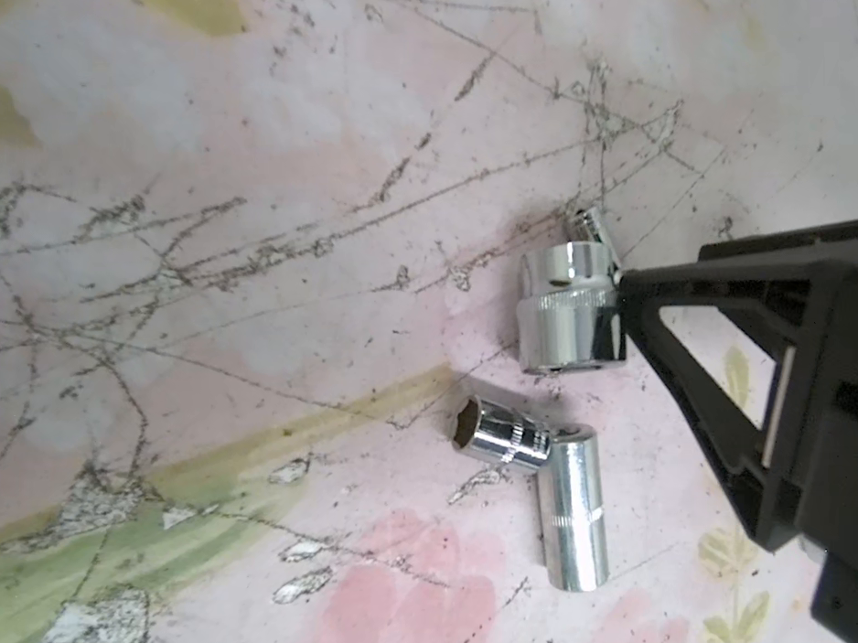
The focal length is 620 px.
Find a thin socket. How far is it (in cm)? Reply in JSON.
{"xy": [568, 486], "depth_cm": 18.6}
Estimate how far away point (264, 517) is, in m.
0.16
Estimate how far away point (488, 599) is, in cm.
19.7
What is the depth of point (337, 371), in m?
0.17
